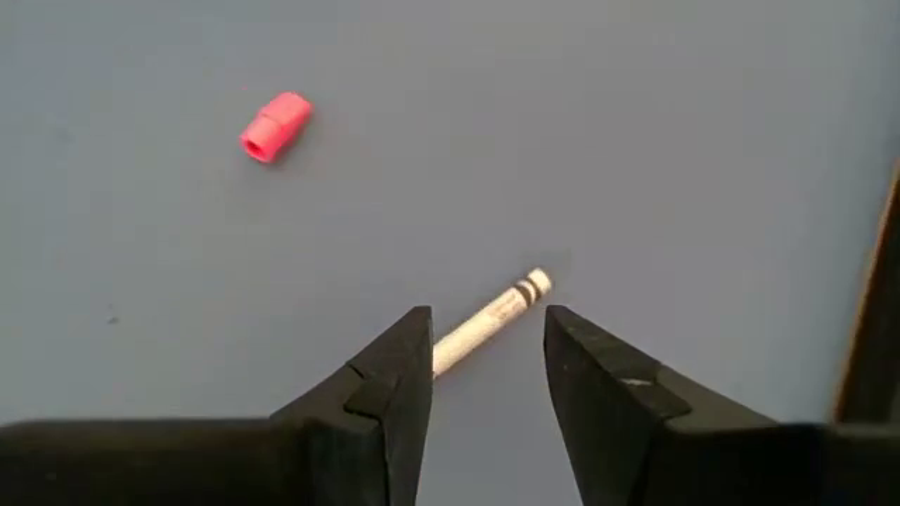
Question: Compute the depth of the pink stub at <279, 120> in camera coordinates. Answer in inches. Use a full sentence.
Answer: The camera is separated from the pink stub at <279, 120> by 5.9in.

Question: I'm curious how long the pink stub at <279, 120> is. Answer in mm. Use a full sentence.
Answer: Lengthwise, the pink stub at <279, 120> comes in at around 26mm.

